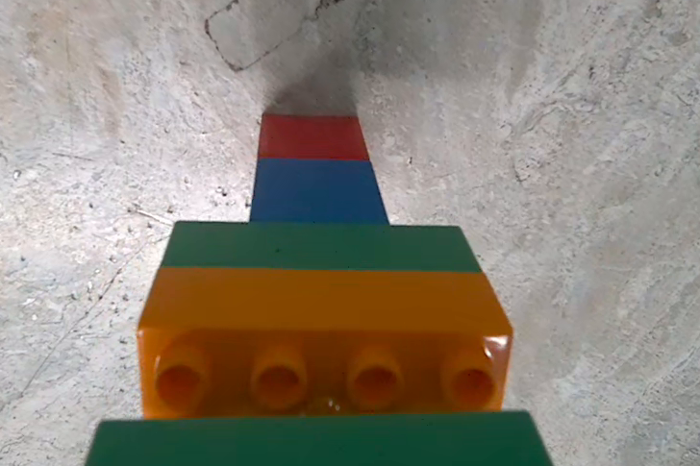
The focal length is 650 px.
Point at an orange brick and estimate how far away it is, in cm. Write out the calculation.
Position in the image: (256, 341)
Edges: (138, 342), (511, 342)
Span in pixels = 511 - 138 = 373 px
Real span: about 6.3 cm
Depth = focal length * real span / span in pixels = 650 * 6.3 / 373 = 11.0 cm
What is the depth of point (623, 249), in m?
0.24
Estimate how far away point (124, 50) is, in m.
0.20
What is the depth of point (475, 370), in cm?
10.9
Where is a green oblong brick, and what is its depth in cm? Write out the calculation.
Position in the image: (205, 245)
Edges: (169, 244), (470, 249)
Span in pixels = sqrt((470 - 169)^2 + (249 - 244)^2) = 301 px
Real span: about 6.1 cm
Depth = focal length * real span / span in pixels = 650 * 6.1 / 301 = 13.2 cm
